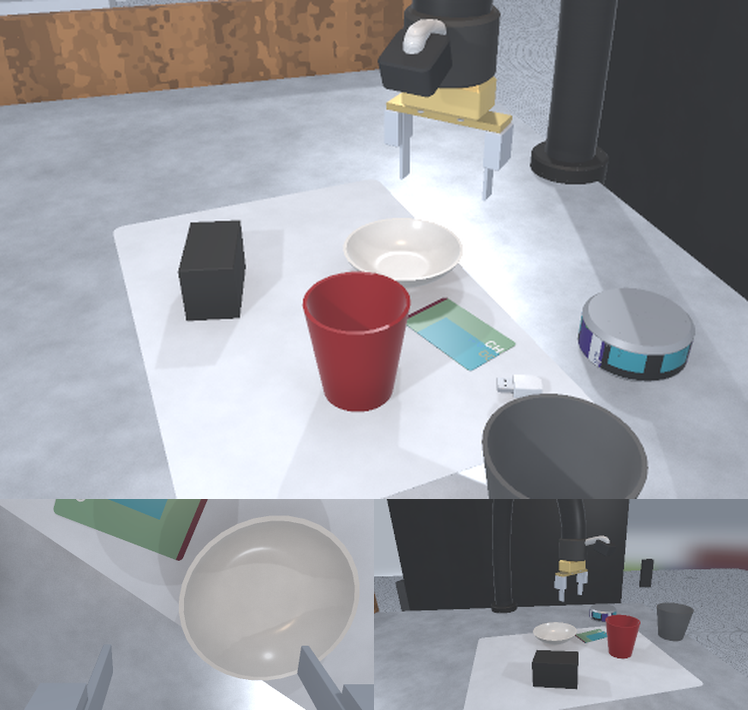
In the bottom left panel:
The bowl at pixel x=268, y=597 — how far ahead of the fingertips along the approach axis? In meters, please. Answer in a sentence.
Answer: Along where the gripper points, the separation between its tips and the bowl at pixel x=268, y=597 is 0.103 meters.
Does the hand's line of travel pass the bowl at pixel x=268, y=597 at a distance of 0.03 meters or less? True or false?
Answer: False.
